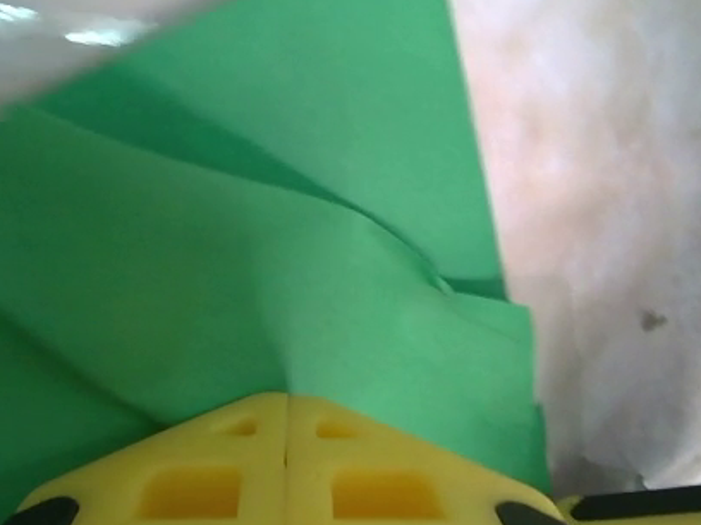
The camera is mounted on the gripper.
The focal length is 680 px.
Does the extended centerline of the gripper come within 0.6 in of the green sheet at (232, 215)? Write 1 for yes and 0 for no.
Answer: 0
